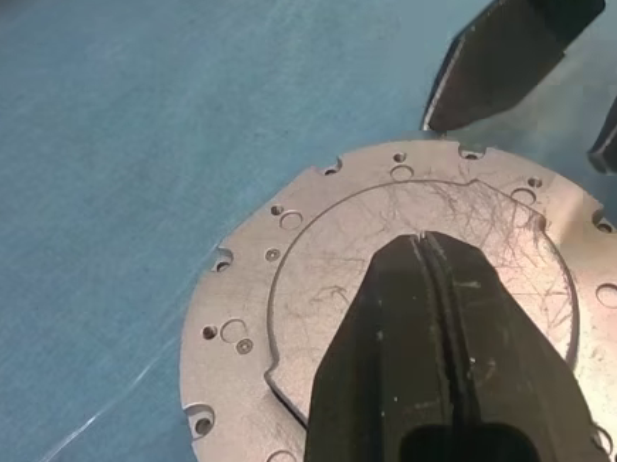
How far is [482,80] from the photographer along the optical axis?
153mm

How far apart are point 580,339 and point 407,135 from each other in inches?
4.19

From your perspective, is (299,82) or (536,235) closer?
(536,235)

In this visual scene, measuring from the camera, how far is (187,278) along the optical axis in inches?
6.86

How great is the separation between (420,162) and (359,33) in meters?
0.124

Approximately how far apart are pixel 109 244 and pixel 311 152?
7.5 centimetres

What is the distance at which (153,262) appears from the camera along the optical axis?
181mm

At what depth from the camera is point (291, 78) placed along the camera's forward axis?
0.749ft

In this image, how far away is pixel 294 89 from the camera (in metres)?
0.223

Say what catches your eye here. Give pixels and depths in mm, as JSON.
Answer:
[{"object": "lid", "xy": [326, 271], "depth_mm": 121}]

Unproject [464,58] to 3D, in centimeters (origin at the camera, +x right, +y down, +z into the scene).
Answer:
(4.3, -4.8, 14.9)

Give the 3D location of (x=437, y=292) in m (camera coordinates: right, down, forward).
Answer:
(0.017, 0.008, 0.072)

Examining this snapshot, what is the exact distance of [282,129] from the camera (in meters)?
0.209

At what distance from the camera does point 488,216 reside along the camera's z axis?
12.2cm

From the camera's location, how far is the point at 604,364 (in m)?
0.098

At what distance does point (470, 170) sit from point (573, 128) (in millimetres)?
74

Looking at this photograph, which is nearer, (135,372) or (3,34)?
(135,372)

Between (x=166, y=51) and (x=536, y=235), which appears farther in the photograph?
(x=166, y=51)
